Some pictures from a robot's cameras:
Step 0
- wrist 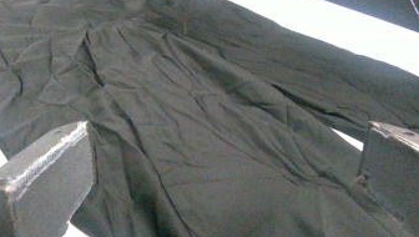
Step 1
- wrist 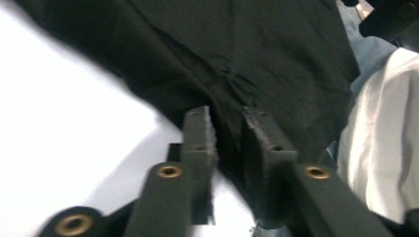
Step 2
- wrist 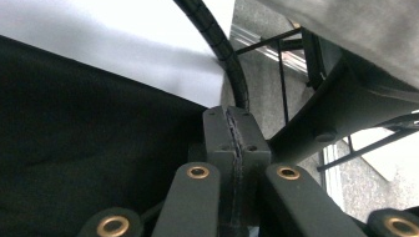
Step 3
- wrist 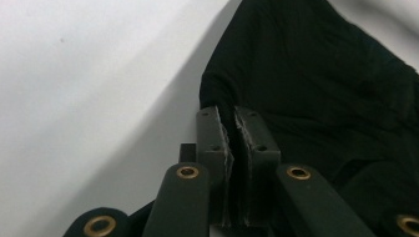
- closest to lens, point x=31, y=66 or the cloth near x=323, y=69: point x=31, y=66
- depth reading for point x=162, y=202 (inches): 2.4
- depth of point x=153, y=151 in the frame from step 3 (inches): 5.0
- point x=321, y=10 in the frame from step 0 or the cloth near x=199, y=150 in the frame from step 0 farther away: point x=321, y=10 in the frame from step 0
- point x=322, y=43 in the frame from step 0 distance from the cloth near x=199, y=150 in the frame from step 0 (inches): 10.7
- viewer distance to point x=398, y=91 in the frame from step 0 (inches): 12.3
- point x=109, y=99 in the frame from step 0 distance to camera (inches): 8.3
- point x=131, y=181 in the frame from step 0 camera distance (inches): 6.2
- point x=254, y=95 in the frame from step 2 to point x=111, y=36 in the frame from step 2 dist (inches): 39.8
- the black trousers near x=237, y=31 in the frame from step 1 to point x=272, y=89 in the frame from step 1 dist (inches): 1.3
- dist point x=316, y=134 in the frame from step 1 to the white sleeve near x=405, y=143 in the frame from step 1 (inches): 6.5
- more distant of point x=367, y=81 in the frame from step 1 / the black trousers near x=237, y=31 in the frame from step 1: point x=367, y=81 in the frame from step 1
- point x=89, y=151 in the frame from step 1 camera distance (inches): 3.7
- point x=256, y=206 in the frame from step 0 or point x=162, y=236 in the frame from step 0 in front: point x=162, y=236 in the frame from step 0
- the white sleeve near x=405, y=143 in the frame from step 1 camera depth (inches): 9.8
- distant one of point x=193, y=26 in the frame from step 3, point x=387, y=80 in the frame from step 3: point x=387, y=80 in the frame from step 3
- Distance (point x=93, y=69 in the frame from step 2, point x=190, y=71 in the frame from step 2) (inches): 2.0
